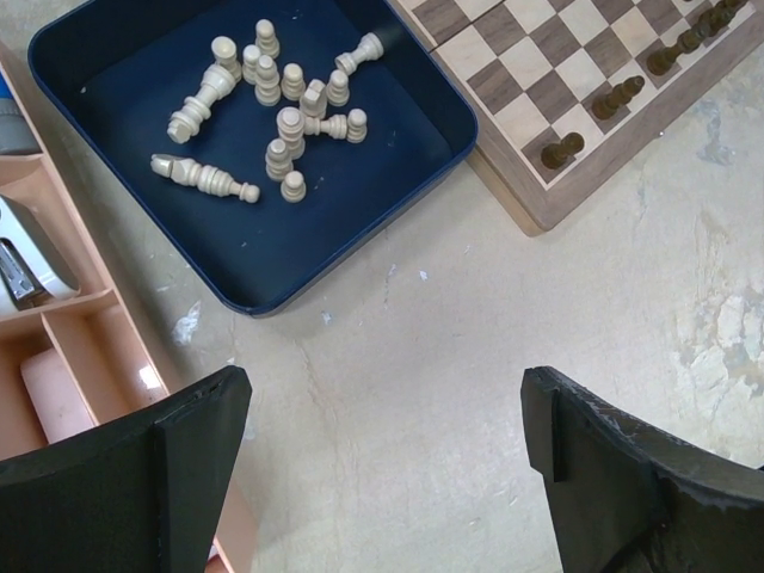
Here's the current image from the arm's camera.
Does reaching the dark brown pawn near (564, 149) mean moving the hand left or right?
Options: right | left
right
